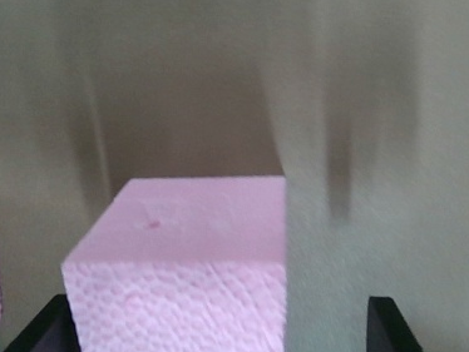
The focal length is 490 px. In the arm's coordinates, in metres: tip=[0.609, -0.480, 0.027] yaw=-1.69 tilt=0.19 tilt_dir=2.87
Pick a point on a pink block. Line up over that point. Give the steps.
Pink block: at (177, 276)
Where the gripper would land: (224, 324)
Offset right in the image ≈ -0.008 m
Offset up in the image ≈ 0.037 m
Image right, in the arm's axes = (cos(yaw), sin(yaw)) = (cos(-1.69), sin(-1.69)) = (-0.119, -0.993)
Image up, in the arm's axes = (-sin(yaw), cos(yaw)) = (0.993, -0.119)
Move = offset right × image right + offset up × image up = -0.008 × (-0.119, -0.993) + 0.037 × (0.993, -0.119) = (0.038, 0.004) m
Goal = tip + move = (0.609, -0.480) + (0.038, 0.004) = (0.647, -0.476) m
Distance to move = √(0.038² + 0.004²) = 0.038 m
Lined up before moving (within 0.02 m)? 0.038 ≥ 0.02, so no
